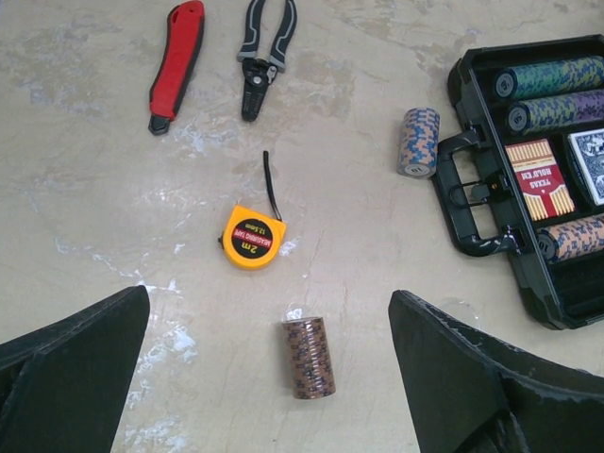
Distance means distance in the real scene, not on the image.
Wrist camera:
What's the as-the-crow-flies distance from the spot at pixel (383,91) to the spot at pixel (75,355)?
47.0cm or so.
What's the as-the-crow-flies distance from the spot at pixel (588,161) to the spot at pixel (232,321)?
45.6cm or so.
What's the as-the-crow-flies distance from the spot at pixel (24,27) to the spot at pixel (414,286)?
50.3cm or so.
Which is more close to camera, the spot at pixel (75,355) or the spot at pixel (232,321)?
The spot at pixel (75,355) is in front.
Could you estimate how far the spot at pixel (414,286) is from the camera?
44.1cm from the camera.
